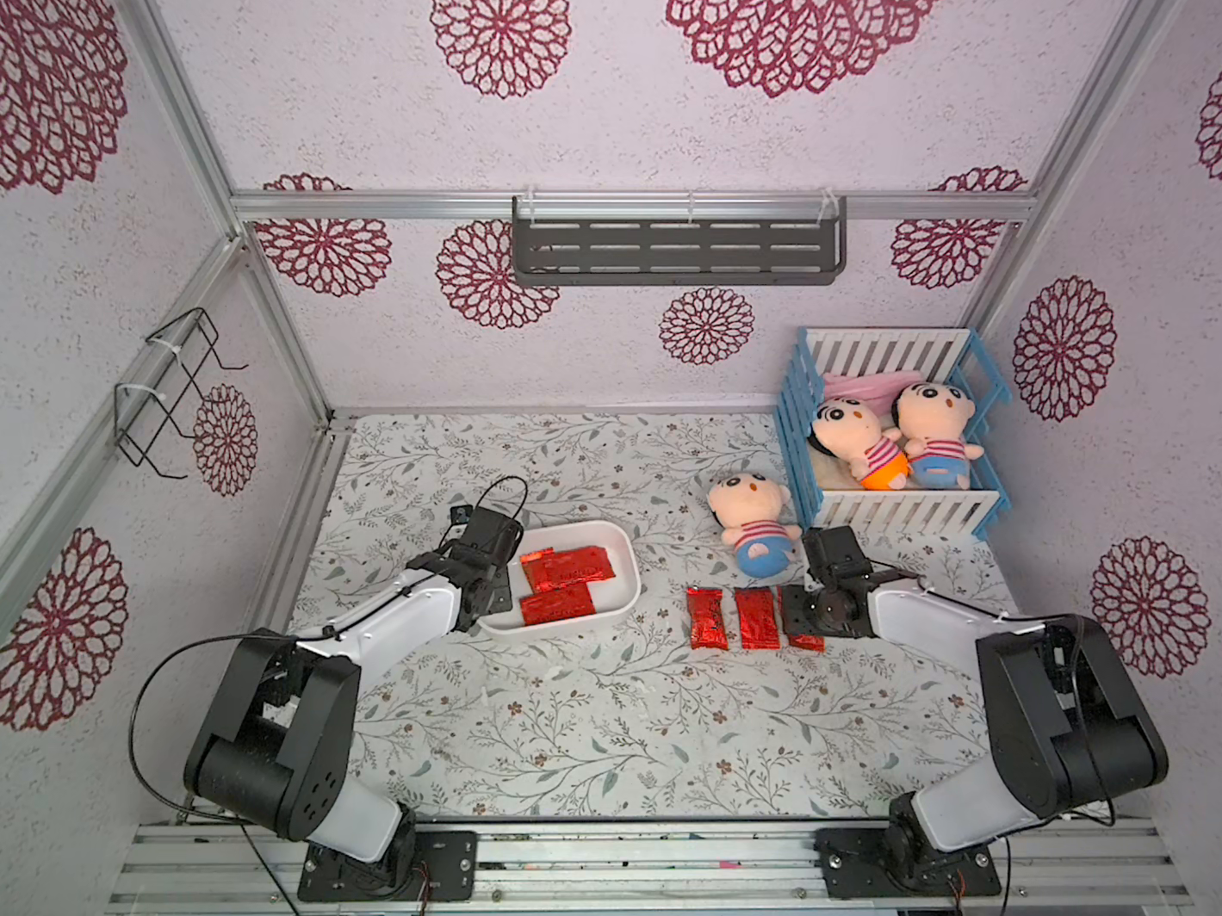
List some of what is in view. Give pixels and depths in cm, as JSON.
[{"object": "plush doll orange shorts", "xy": [851, 431], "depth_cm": 103.0}, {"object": "pink blanket", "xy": [878, 392], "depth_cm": 111.7}, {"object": "blue white toy crib", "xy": [947, 353], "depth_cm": 110.4}, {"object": "plush doll blue shorts crib", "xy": [933, 417], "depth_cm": 102.0}, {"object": "aluminium base rail", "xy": [176, 867], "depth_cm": 76.5}]
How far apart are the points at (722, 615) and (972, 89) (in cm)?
79.8
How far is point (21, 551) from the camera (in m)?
0.601
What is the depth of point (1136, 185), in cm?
80.6
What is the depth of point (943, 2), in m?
0.777
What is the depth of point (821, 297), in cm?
111.6
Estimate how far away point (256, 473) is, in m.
1.064
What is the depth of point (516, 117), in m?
0.873
